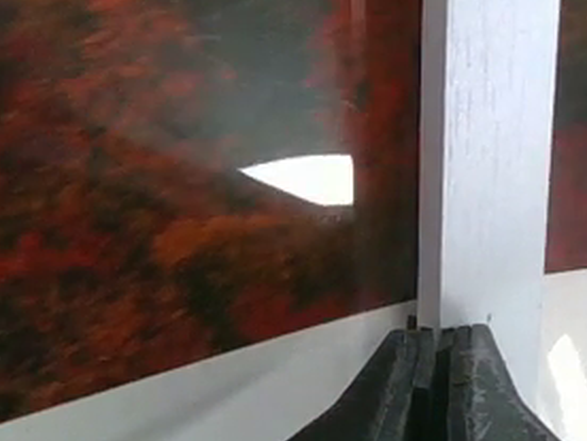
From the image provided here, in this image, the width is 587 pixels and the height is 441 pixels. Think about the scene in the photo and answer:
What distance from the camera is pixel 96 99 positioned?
137mm

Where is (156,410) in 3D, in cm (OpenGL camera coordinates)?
(-2.1, -3.0, -15.3)

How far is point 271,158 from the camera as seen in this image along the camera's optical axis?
0.488 feet

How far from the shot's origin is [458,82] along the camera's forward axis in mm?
146

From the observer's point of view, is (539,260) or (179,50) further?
(539,260)

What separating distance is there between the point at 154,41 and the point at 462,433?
0.073 meters

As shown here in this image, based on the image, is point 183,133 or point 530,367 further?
point 530,367

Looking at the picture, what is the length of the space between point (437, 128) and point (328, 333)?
0.133 feet

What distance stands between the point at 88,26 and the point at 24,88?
0.012 m

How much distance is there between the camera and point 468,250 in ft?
0.507

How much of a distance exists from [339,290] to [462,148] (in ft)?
0.107

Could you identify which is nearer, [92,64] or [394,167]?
[92,64]

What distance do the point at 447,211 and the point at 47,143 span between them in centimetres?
6.2

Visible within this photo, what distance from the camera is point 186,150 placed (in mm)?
144

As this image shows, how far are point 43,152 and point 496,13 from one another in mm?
71

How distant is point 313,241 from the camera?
155 mm

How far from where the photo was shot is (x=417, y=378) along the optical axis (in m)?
0.118

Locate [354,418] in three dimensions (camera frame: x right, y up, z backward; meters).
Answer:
(0.007, -0.022, -0.104)

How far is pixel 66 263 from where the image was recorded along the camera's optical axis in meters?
0.142

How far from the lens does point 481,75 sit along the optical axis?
147 mm

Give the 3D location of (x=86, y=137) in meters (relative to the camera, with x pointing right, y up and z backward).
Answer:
(-0.028, 0.012, -0.138)
